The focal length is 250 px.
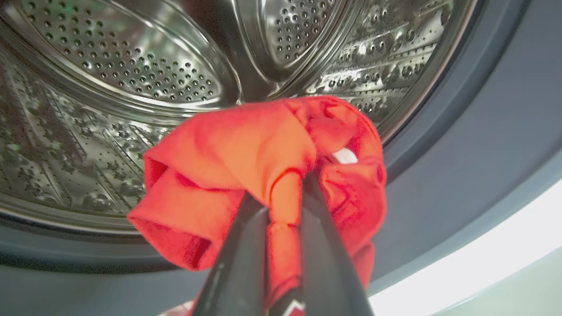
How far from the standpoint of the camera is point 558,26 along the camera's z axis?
0.102 meters

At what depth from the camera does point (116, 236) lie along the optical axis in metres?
0.186

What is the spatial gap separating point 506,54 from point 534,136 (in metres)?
0.049

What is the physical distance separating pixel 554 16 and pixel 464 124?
0.068 m

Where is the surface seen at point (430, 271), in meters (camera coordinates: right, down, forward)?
(0.110, 0.085, 0.185)

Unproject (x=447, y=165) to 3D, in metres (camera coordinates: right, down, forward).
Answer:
(0.108, 0.005, 0.160)

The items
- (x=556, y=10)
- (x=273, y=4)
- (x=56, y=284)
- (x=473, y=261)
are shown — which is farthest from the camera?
(x=273, y=4)

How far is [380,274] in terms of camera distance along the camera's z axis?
6.52 inches

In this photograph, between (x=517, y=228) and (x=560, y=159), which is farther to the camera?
(x=517, y=228)

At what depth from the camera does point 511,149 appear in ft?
0.422

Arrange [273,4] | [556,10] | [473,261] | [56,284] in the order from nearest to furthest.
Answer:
[556,10] < [56,284] < [473,261] < [273,4]

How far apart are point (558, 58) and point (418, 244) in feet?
0.397

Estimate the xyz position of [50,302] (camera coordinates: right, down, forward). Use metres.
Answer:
(-0.119, 0.074, 0.131)

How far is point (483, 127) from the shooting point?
0.144m

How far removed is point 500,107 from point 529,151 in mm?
29

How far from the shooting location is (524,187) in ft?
0.401

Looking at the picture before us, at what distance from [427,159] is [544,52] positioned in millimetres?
84

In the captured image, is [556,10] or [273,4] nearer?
[556,10]

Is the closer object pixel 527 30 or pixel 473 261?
pixel 527 30

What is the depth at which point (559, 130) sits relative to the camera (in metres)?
0.108

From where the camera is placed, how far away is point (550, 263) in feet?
0.576

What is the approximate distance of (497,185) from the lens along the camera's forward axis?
0.439 ft
